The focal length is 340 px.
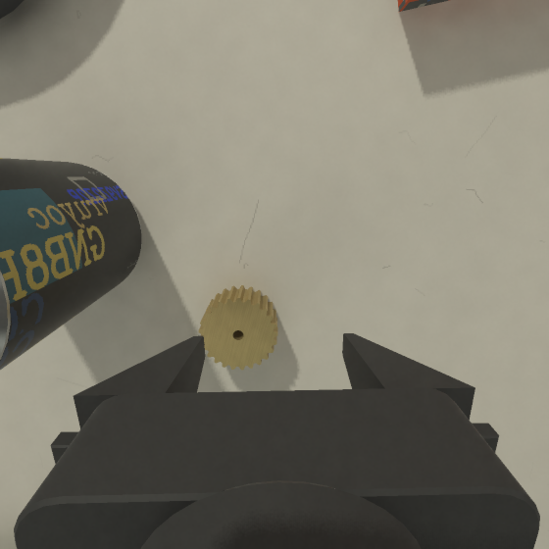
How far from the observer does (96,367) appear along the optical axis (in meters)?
0.219

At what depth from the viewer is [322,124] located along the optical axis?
179mm

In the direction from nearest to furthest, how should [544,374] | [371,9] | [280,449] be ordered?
[280,449] → [371,9] → [544,374]

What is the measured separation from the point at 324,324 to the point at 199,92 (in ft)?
0.483

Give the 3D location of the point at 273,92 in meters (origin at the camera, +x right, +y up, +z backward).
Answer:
(-0.001, 0.094, -0.175)

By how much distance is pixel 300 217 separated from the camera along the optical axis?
0.193 m

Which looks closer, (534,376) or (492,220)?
(492,220)

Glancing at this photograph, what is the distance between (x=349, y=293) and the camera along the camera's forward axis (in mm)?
206

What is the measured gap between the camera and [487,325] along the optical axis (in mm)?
213

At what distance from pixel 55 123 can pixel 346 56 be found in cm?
15.4

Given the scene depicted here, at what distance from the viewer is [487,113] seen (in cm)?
17.8

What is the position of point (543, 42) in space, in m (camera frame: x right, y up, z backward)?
(0.134, 0.116, -0.169)

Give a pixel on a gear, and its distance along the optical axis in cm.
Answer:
[243,320], 18.7 cm

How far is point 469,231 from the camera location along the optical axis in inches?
7.71

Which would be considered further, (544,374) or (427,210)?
(544,374)

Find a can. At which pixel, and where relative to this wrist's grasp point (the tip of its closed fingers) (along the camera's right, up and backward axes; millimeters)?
(58, 246), offset (-74, 42, 39)

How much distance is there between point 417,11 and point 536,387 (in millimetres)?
237

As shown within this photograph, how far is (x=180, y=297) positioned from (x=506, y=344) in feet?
0.681

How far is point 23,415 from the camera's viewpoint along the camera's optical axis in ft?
0.752
